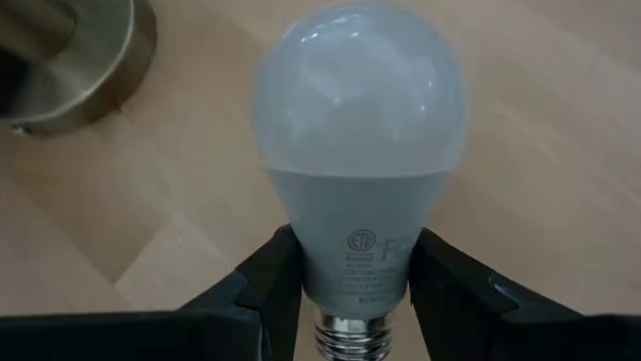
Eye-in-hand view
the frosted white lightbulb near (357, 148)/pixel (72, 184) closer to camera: The frosted white lightbulb near (357, 148)
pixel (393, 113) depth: 3 inches
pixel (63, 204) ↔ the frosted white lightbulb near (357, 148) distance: 6 inches
